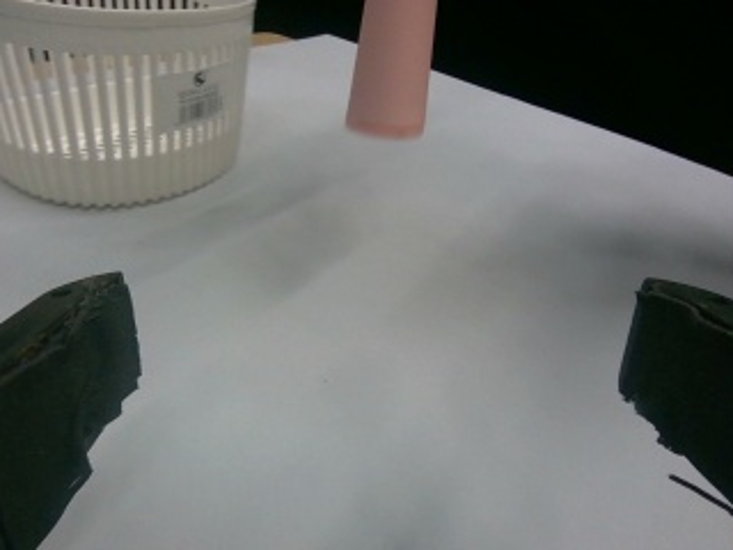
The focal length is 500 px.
The distance between the camera and the basket at (101, 104) comes out to 22 cm.
The estimated depth of the spot at pixel (227, 477) from the camera is 16 cm.
In this image, the depth of the spot at pixel (495, 134) is roughly 48 cm.
